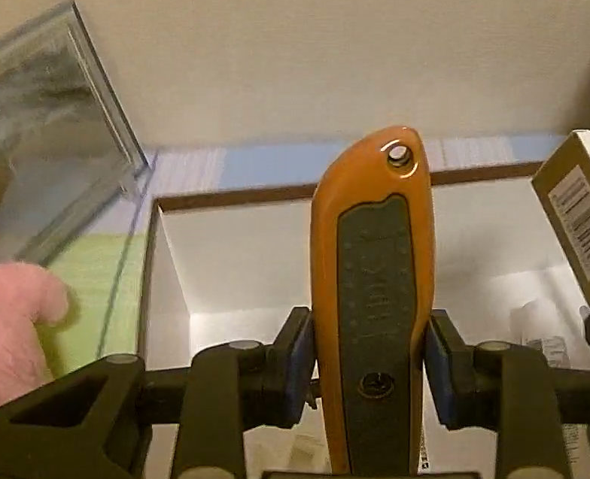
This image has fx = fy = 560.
Q: From the camera, how far is point (418, 267)? Roughly is fine. Don't use digits.
A: thirteen centimetres
Q: Could you estimate how far point (378, 247) is from the camera? Roughly is fine. Don't use digits.
A: thirteen centimetres
Q: Which is the far one, point (491, 270) or point (193, 56)?
A: point (193, 56)
Q: Camera distance of point (498, 94)? Roughly is fine. Don't use digits.
A: fifty-two centimetres
Q: How much distance separates the camera from point (80, 122)? Roughly is fine. Don't use digits.
A: forty-five centimetres
